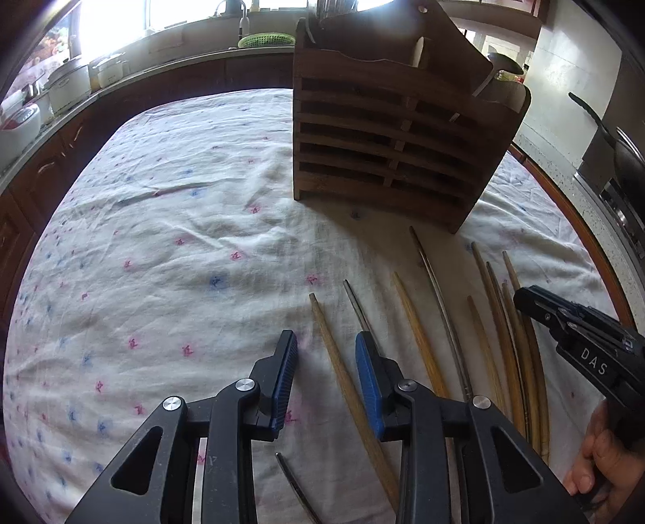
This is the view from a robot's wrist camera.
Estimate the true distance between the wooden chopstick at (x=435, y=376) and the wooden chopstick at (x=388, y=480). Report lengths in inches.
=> About 2.4 inches.
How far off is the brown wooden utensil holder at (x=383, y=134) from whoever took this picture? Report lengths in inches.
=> About 5.3 inches.
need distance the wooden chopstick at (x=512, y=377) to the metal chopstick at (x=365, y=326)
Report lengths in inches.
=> About 4.4 inches.
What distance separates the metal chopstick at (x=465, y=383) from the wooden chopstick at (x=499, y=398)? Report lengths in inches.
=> About 1.2 inches.
